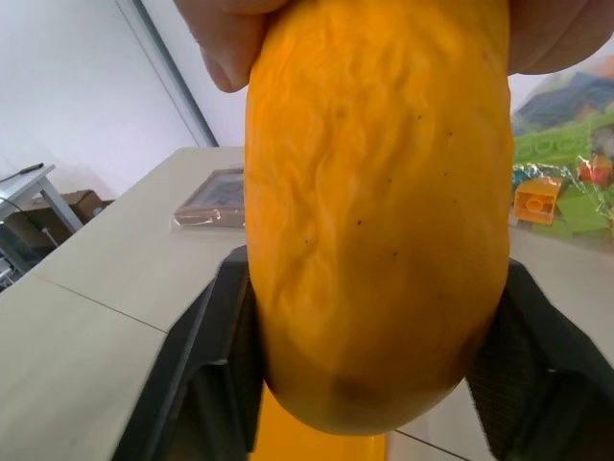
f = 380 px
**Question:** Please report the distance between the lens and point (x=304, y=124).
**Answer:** 2.3 inches

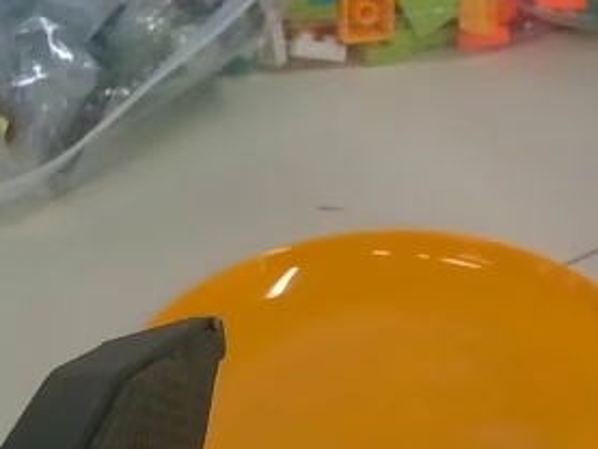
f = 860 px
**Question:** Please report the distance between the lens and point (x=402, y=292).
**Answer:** 14.1 inches

